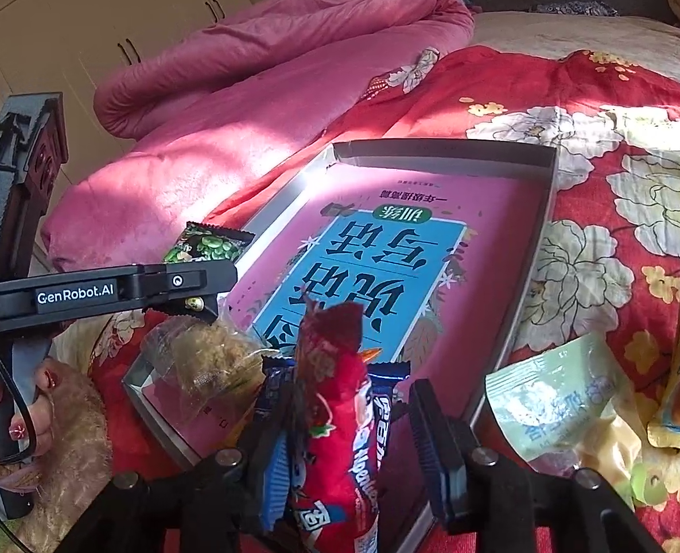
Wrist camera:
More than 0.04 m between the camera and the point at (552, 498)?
Yes.

